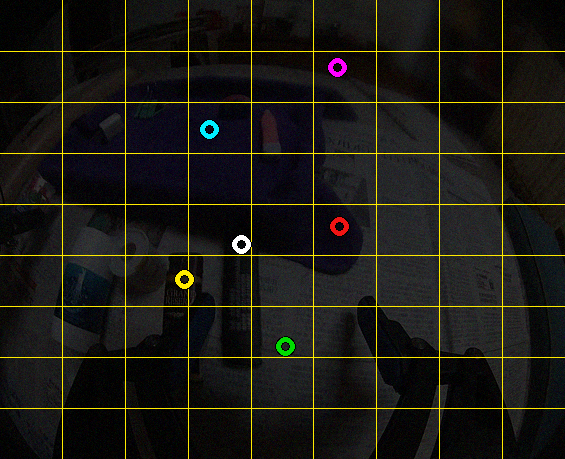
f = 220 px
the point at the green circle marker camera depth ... 111mm
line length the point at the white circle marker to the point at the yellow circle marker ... 40mm
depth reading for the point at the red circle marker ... 134mm
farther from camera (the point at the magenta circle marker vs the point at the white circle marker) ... the point at the magenta circle marker
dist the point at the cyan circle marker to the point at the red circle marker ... 170mm
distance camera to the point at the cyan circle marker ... 198mm
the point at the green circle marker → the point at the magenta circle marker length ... 2067mm
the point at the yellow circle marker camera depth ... 113mm
